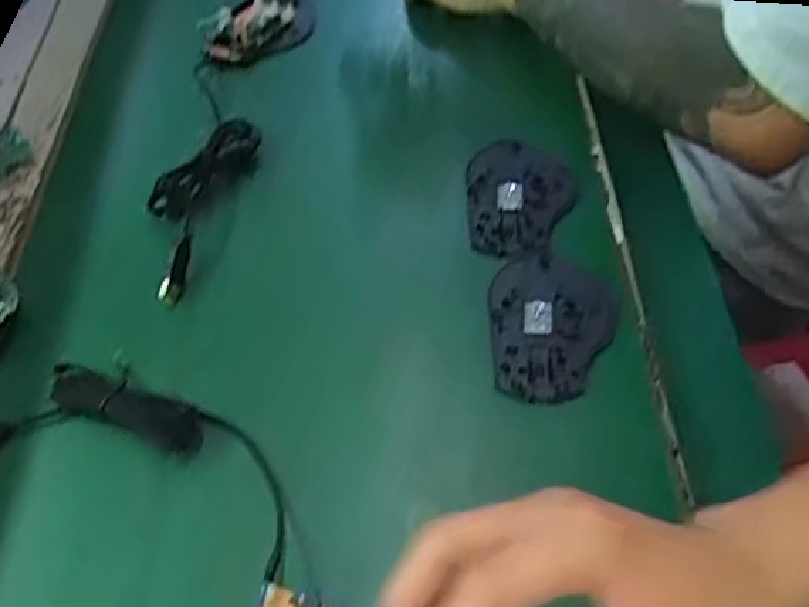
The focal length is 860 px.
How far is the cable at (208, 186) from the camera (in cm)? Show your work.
Endpoints: (233, 117), (161, 301)
Real size ≈ 14.6 cm
Size in the image = √((233 − 161)² + (301 − 117)²) = 198 px
Depth = focal length × real size ÷ size in the image = 860 × 14.6 ÷ 198 = 63.4 cm
